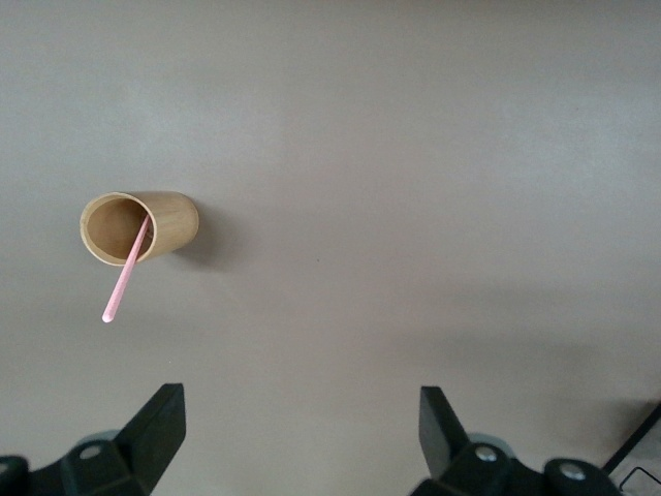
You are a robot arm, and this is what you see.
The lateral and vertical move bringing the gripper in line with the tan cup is 0.247 m left and 0.059 m up.
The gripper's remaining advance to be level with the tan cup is 0.313 m.
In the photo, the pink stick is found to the left of the gripper.
